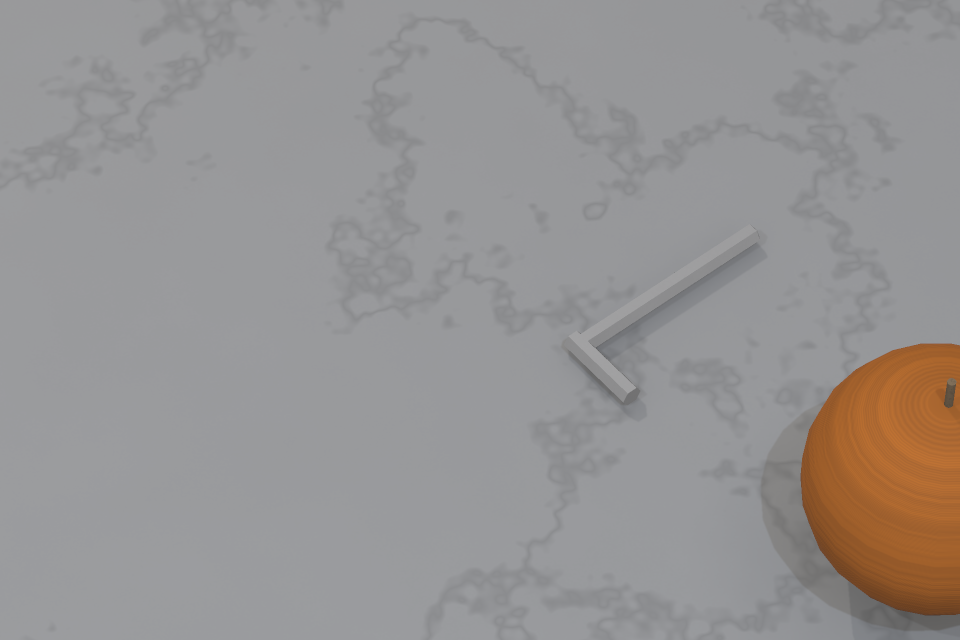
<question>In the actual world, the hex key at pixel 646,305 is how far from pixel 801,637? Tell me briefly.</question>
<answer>About 12.3 cm.</answer>
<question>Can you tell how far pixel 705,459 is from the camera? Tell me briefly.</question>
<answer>Estimated at 116.7 cm.</answer>
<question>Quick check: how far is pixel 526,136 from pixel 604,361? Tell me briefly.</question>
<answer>That's roughly 9.6 cm.</answer>
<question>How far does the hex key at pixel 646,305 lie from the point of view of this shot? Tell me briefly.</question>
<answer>The depth is 119.6 cm.</answer>
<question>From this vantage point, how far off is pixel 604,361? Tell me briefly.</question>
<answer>Close to 118.2 cm.</answer>
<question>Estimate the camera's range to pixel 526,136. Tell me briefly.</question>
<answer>About 124.3 cm from the camera.</answer>
